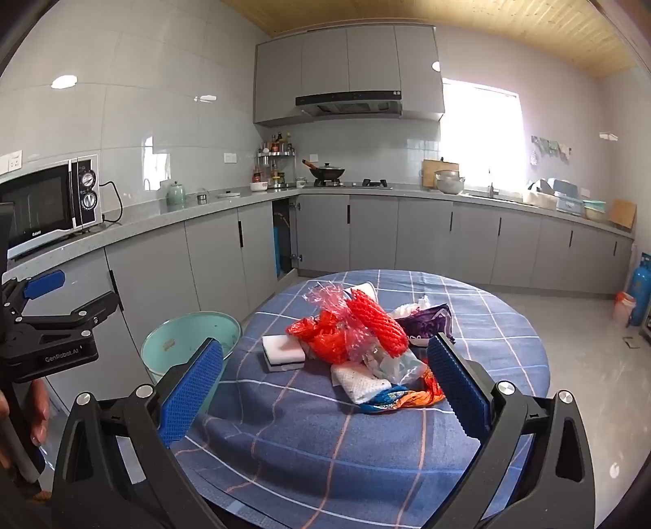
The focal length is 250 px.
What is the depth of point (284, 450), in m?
0.216
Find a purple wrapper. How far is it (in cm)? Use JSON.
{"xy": [427, 322], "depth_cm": 29.6}
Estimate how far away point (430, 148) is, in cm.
206.9
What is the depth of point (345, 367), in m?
0.323
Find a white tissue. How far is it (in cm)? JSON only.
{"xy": [362, 383], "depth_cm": 26.7}
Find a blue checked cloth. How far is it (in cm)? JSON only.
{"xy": [326, 448], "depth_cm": 21.6}
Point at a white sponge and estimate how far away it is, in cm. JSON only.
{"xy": [283, 352], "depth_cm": 34.1}
